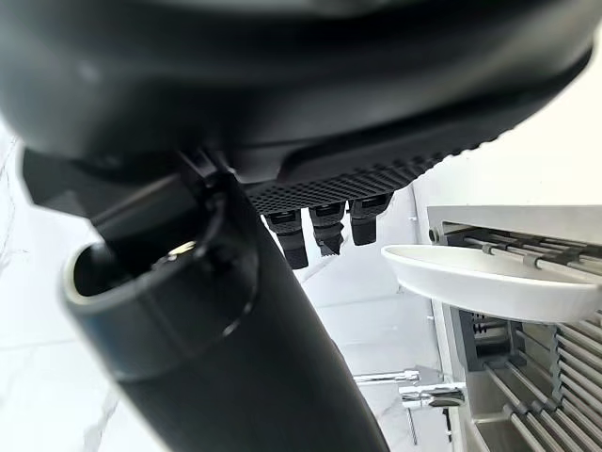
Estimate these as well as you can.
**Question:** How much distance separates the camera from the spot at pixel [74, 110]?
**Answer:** 4.8 centimetres

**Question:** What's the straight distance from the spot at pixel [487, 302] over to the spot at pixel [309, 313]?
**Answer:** 16.7 centimetres

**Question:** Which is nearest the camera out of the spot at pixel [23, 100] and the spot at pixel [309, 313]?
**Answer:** the spot at pixel [23, 100]

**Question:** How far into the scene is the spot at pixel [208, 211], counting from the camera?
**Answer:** 6.1 centimetres

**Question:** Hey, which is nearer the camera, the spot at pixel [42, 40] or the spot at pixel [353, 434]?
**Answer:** the spot at pixel [42, 40]

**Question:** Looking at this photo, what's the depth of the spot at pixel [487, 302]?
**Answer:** 18.6 centimetres

